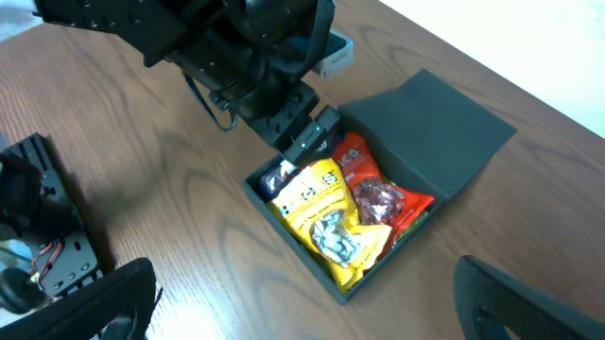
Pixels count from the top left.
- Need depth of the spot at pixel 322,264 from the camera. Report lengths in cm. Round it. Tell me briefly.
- The spot at pixel 322,264 is at a depth of 38cm.
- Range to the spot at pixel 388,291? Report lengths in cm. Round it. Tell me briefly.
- The range from the camera to the spot at pixel 388,291 is 41cm.
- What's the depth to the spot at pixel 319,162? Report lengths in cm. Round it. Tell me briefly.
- The camera is separated from the spot at pixel 319,162 by 43cm.
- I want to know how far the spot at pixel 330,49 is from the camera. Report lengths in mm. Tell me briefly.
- The spot at pixel 330,49 lies at roughly 290mm from the camera.
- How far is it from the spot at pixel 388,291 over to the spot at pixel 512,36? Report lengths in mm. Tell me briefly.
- The estimated distance from the spot at pixel 512,36 to the spot at pixel 388,291 is 489mm.
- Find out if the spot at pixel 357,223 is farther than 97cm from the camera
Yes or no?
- No.
